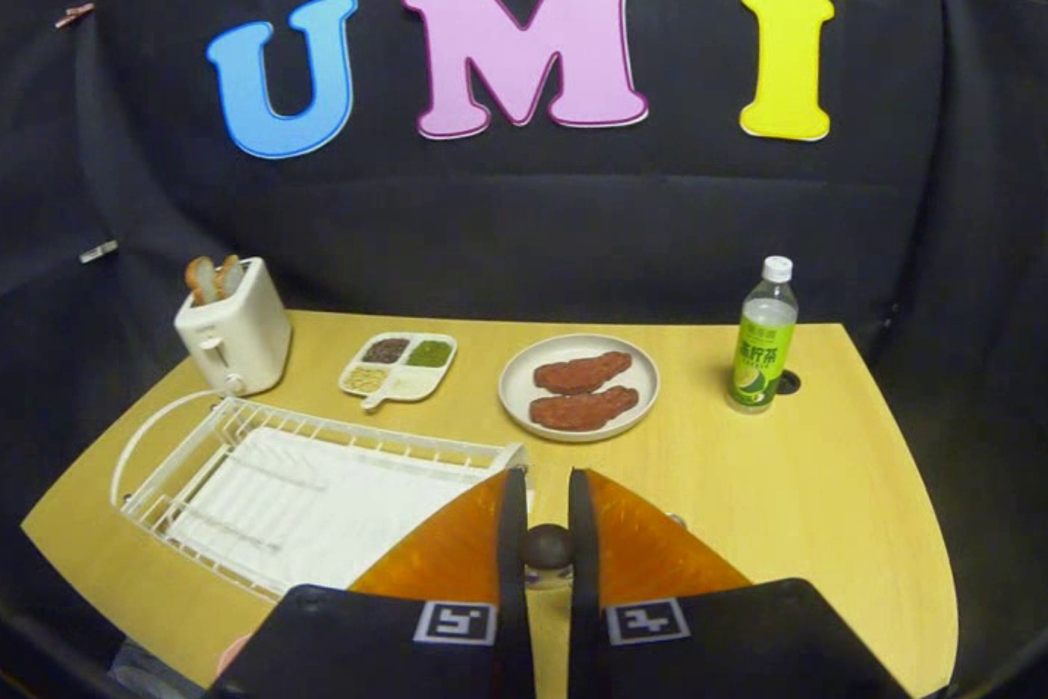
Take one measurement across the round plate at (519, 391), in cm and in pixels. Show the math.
Real size ≈ 19.3 cm
Opposite edges: (499, 389), (658, 389)
Apparent size = 658 - 499 = 159 px
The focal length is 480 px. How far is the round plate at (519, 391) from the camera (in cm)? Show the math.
Depth = focal length × real size / apparent size = 480 × 19.3 / 159 = 58.3 cm
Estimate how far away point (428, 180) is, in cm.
71.7
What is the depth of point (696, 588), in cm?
7.5
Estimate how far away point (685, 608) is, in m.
0.064
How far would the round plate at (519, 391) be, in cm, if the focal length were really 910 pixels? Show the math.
Depth = focal length × real size / apparent size = 910 × 19.3 / 159 = 110.5 cm
